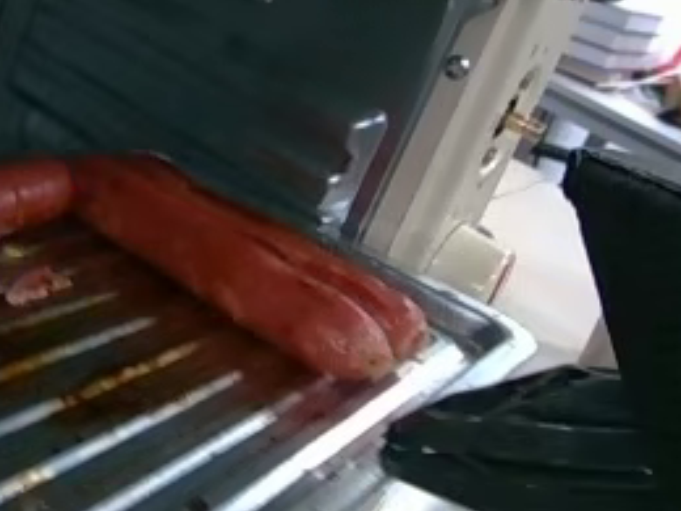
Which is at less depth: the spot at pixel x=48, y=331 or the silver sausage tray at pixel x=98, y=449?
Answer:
the silver sausage tray at pixel x=98, y=449
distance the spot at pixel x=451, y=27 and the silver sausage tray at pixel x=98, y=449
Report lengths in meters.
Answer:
0.181 meters
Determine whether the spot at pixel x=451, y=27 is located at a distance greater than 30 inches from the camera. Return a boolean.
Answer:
false
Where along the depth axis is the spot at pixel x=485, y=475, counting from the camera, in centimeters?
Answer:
20.6 centimeters
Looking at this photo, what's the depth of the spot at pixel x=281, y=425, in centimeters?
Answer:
23.8 centimeters
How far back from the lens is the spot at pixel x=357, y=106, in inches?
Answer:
13.6 inches
